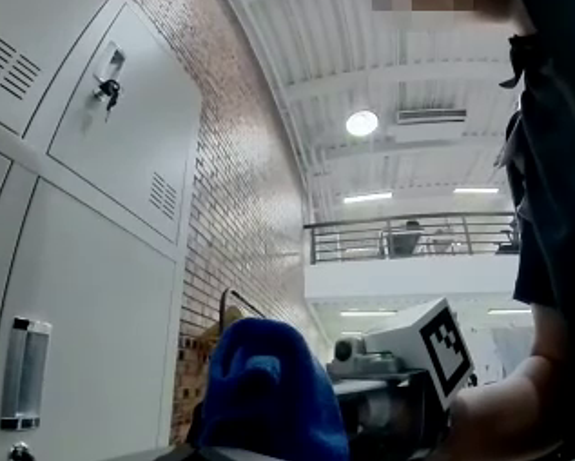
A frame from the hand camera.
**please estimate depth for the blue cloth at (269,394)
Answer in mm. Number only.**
113

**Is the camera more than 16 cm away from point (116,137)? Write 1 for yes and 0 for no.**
1

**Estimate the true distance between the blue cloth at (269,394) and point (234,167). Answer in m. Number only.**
2.189

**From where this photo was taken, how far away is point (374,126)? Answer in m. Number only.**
4.797

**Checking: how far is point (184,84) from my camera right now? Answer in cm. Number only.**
60.4

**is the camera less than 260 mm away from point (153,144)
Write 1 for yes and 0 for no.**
0

